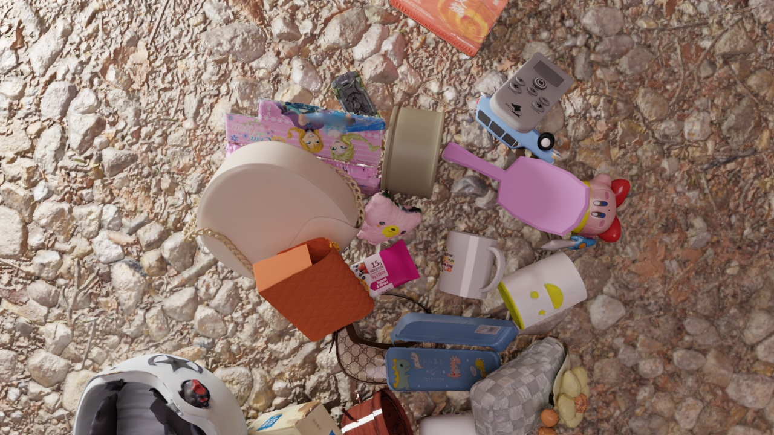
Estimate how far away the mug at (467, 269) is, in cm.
81.9
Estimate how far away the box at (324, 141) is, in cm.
79.9
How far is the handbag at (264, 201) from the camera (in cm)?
77.9
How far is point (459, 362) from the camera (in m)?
0.78
